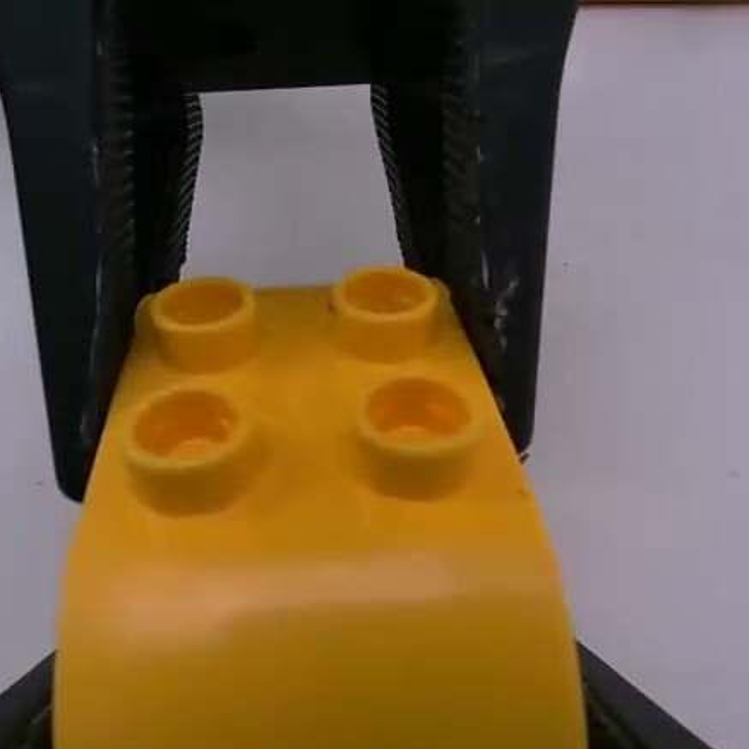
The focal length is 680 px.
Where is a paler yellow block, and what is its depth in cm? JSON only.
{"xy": [317, 629], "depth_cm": 4.5}
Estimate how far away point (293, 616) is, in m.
0.05
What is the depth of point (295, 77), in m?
0.12
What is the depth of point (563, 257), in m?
0.18
